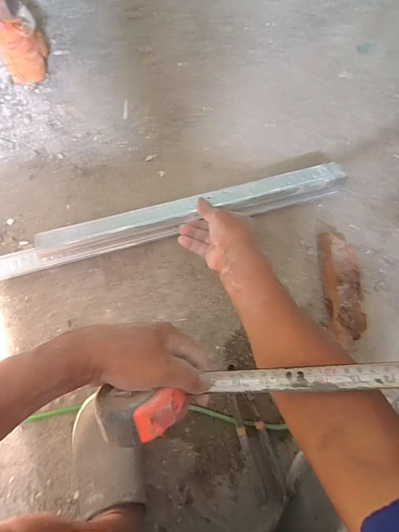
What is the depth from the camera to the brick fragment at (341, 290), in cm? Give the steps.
Opposite edges: (333, 232), (350, 349)
True size across the line of sight ≈ 20.3 cm
Size in pixels = √((350 − 333)² + (349 − 232)²) = 118 px
Focal length ≈ 320 px
Depth = focal length × true size ÷ size in pixels = 320 × 20.3 ÷ 118 = 55.1 cm
